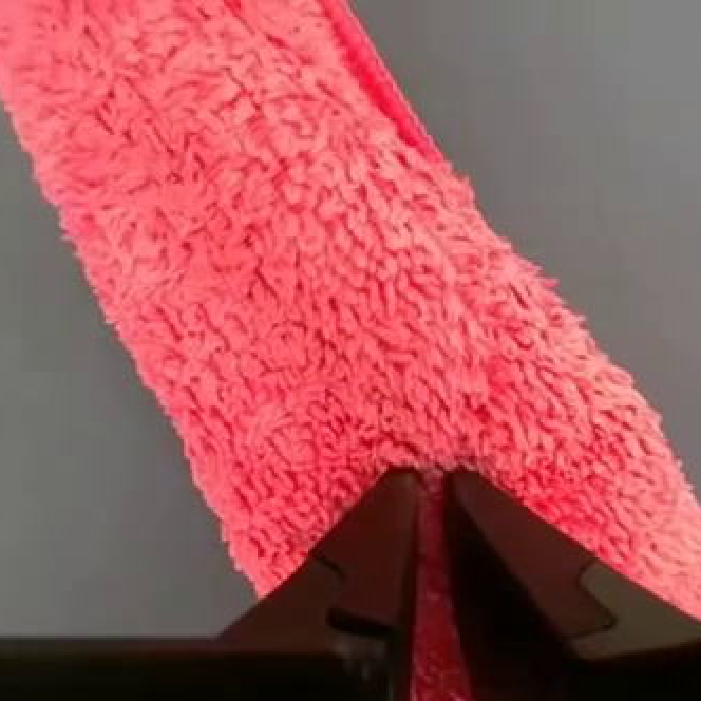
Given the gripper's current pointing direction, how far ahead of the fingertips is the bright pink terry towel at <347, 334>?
15 mm
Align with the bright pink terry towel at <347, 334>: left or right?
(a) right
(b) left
b
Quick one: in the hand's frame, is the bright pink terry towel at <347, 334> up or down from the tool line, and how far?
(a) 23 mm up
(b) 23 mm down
a
